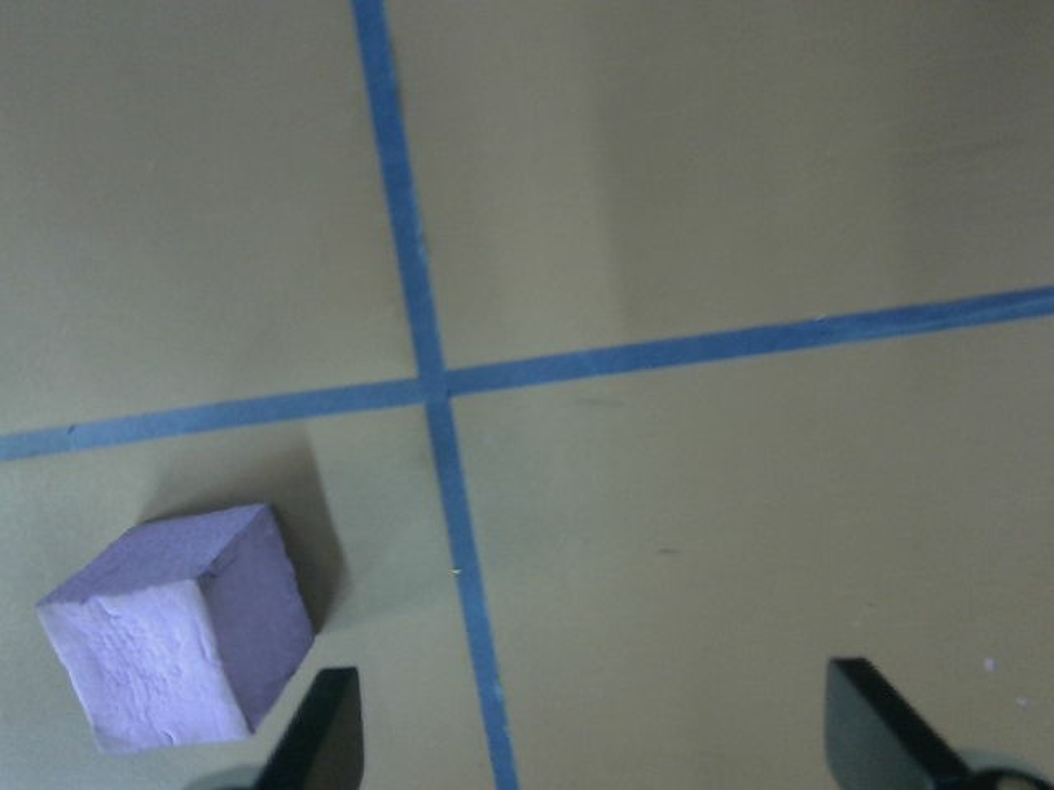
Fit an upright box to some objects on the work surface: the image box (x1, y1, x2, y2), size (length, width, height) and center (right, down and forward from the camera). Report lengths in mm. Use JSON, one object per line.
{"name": "purple foam cube", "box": [36, 505, 313, 752], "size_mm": [60, 58, 60], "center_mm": [-119, 79, 273]}

